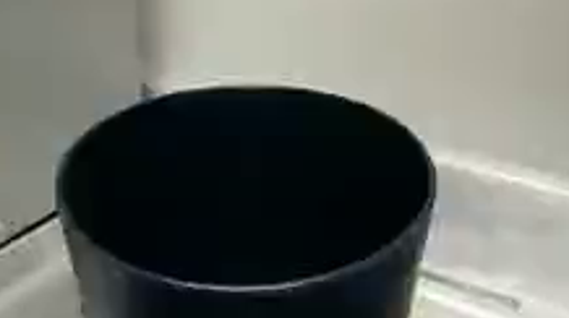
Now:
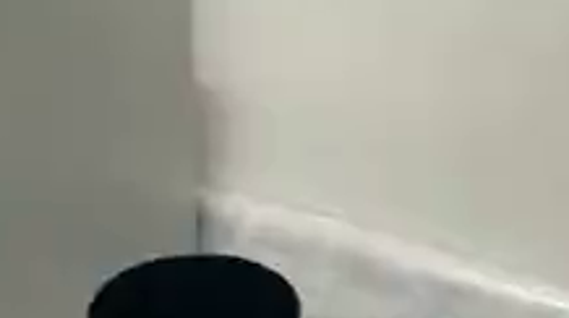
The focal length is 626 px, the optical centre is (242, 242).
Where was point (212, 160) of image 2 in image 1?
[160, 42]
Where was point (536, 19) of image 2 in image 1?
out of view
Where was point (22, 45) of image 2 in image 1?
out of view
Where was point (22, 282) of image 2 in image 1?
out of view
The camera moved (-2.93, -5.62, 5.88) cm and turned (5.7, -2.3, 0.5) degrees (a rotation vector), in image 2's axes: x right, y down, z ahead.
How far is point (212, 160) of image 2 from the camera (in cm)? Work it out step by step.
Same point in image 1: (160, 42)
Lens distortion: small
Without the rotation = (160, 42) rotated by (-5.7, 2.3, -0.5) degrees = (186, 110)
Shift in y = 110 - 160 = -50 px
Pixels from centre = 110 - 242 = -132 px
Depth = (focal length × move down - pixels from centre × move ahead) / shift = (626 × (-5.62) - (-132) × 5.88) / (-50) = (-3518.12 - (-776.16)) / (-50) = -2741.96 / (-50) = 54.8 cm
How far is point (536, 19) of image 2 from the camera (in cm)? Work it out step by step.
Same point in image 1: out of view, so can't triangulate
Depth by eye ≈ 37.9 cm
